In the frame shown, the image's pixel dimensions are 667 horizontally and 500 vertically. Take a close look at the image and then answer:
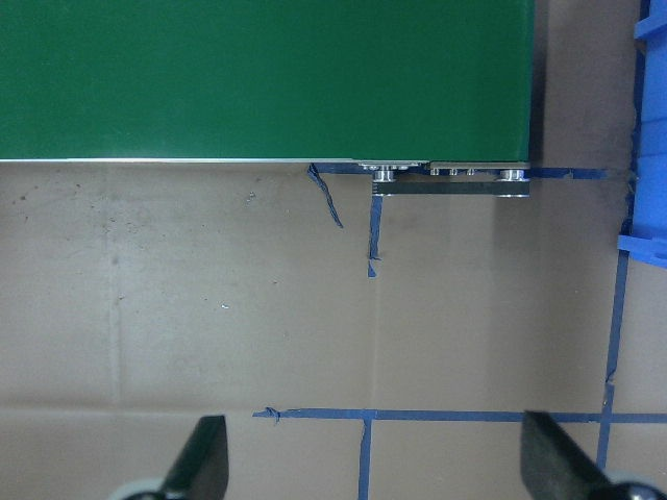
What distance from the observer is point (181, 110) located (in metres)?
0.373

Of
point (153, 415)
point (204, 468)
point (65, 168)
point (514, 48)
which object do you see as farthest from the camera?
point (153, 415)

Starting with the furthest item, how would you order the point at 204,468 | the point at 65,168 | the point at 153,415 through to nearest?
1. the point at 153,415
2. the point at 65,168
3. the point at 204,468

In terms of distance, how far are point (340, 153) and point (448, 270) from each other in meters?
0.164

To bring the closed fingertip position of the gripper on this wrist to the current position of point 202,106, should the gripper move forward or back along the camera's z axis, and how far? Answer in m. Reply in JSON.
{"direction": "forward", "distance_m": 0.213}

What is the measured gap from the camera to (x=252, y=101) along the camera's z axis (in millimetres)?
373

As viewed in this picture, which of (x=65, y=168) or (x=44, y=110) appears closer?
(x=44, y=110)

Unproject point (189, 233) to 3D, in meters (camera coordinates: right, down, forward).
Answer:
(-0.138, -0.015, 0.456)

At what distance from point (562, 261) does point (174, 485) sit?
0.434 meters

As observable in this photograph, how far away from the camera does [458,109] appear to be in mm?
375

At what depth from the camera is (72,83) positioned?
37.1 cm

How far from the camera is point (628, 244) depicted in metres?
0.437

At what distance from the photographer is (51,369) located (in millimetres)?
471

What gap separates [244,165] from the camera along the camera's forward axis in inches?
17.67

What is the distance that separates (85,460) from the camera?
483 mm

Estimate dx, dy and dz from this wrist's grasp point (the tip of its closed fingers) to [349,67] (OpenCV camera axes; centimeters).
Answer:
(-0.1, -19.8, 21.1)

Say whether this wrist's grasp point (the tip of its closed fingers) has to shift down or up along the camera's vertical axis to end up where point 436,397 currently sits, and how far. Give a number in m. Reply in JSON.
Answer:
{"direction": "down", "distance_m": 0.087}

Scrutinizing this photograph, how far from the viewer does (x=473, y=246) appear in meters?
0.459

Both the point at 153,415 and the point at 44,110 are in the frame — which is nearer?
the point at 44,110

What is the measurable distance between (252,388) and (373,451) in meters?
0.136

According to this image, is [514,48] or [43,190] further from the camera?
[43,190]

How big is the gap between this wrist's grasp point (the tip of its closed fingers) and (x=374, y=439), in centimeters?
34.8

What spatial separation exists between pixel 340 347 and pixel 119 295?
21.7 cm

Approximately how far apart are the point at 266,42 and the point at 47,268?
296 mm

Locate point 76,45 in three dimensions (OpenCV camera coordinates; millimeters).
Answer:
(-198, -157, 368)

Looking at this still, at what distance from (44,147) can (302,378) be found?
29.9 centimetres

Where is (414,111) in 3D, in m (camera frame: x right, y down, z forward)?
(0.061, -0.107, 0.375)
